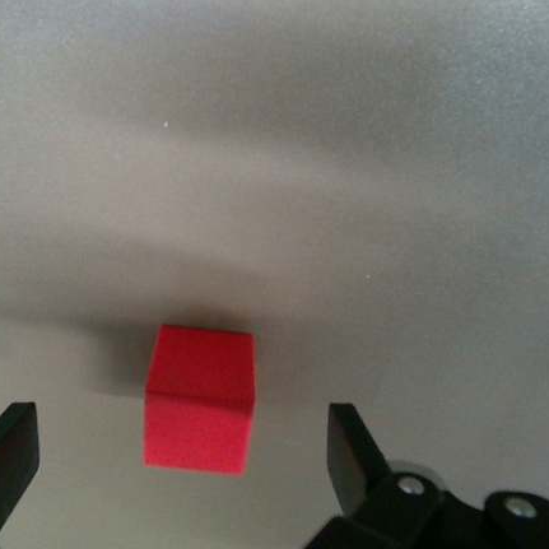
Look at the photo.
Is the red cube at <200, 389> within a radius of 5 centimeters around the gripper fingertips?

yes

